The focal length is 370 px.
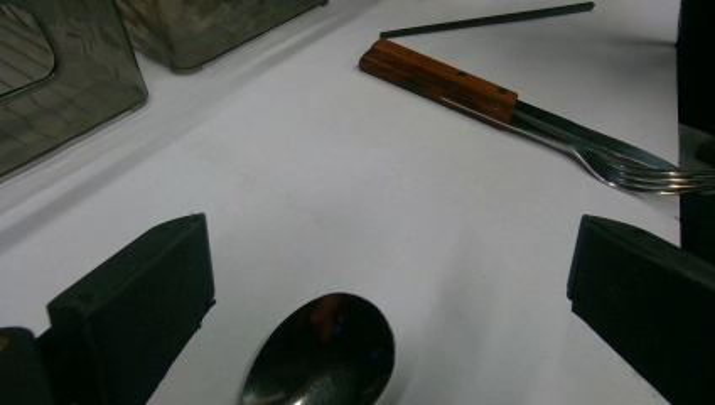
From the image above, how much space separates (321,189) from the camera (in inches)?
6.66

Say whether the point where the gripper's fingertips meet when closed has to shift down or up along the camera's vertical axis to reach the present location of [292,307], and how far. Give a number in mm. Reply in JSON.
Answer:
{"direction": "down", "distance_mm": 30}

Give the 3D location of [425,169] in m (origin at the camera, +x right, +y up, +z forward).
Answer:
(0.034, 0.017, 0.186)

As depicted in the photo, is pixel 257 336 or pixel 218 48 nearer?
pixel 257 336

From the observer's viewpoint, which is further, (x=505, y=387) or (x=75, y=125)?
(x=75, y=125)

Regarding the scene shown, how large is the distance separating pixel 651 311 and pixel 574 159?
0.528ft

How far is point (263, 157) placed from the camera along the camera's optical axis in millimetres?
178

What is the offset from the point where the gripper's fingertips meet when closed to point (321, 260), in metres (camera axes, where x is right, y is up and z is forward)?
(-0.024, -0.016, 0.032)

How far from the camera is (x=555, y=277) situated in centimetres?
15.4

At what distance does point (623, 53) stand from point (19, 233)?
41.0cm

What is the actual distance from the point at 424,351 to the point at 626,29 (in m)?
0.38

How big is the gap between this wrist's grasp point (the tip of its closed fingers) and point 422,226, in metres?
0.05

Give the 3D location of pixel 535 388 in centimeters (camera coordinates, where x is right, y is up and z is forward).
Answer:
(6.1, -6.4, 12.4)

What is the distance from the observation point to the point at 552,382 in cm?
12.6

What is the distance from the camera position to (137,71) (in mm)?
178

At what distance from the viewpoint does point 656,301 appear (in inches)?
2.56

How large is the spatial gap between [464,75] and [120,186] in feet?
0.65

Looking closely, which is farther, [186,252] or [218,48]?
[218,48]

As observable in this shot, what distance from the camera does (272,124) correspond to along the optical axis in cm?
19.4

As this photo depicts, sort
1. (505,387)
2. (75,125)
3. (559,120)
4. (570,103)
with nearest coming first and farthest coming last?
(505,387), (75,125), (559,120), (570,103)

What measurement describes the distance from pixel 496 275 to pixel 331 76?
0.15m

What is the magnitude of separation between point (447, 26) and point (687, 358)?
0.29 meters

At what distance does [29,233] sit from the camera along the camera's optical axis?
13.8cm

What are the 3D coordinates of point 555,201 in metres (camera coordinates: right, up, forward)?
(0.099, 0.001, 0.182)

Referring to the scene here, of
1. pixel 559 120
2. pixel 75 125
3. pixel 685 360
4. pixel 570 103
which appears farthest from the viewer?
pixel 570 103

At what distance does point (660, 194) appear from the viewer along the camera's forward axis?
19.3 centimetres

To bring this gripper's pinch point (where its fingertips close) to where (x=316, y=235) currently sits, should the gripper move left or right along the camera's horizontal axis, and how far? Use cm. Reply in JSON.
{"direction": "left", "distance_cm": 2.7}
